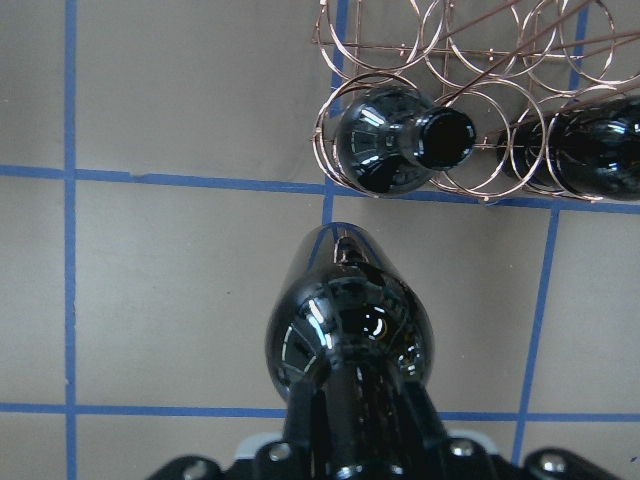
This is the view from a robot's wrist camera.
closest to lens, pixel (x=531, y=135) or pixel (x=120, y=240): pixel (x=531, y=135)
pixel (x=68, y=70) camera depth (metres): 0.42
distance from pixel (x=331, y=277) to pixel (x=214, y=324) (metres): 0.30
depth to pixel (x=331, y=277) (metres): 0.20
